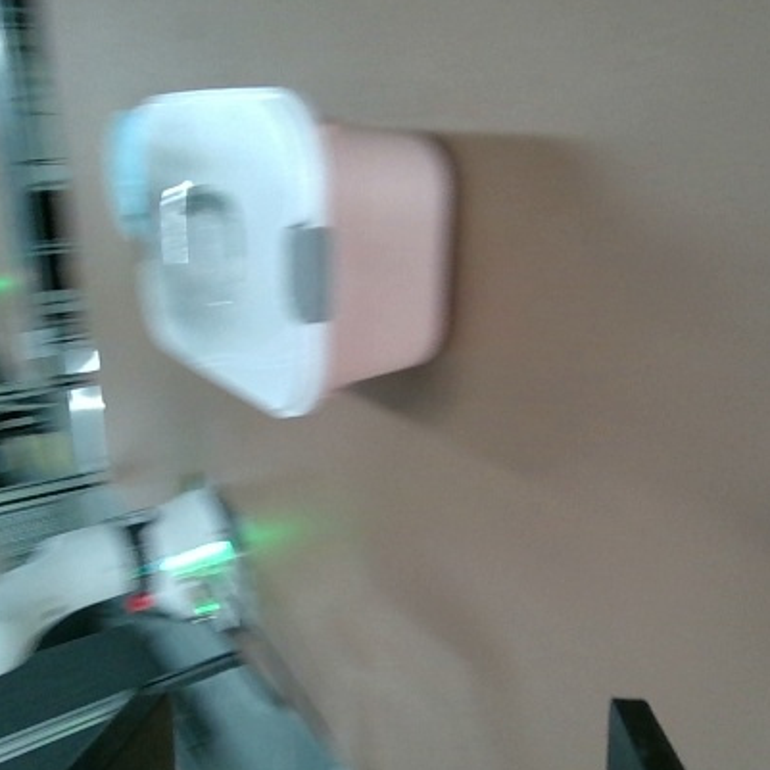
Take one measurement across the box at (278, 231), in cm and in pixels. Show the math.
Physical span ≈ 23.1 cm
Edge pixels: (278, 89), (278, 415)
Span in the image = 415 - 89 = 326 px
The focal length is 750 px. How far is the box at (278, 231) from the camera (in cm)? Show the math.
Depth = focal length * physical span / span in the image = 750 * 23.1 / 326 = 53.1 cm
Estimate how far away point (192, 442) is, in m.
1.165
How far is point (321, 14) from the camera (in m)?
0.690
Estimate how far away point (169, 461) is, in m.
1.271
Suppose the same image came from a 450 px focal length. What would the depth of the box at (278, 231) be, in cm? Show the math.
Depth = focal length * physical span / span in the image = 450 * 23.1 / 326 = 31.9 cm
